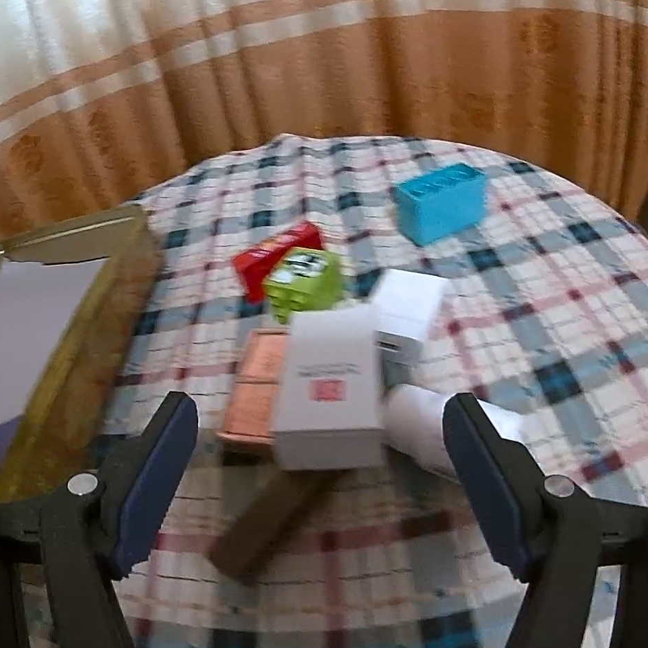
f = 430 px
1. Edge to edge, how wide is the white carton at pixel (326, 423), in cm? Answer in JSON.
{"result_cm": 3.9}
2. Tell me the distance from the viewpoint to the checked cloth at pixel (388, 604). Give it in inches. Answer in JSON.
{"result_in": 5.0}
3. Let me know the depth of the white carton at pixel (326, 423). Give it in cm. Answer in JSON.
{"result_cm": 14.6}
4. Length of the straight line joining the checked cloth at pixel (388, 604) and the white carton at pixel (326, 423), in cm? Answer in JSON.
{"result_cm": 7.9}
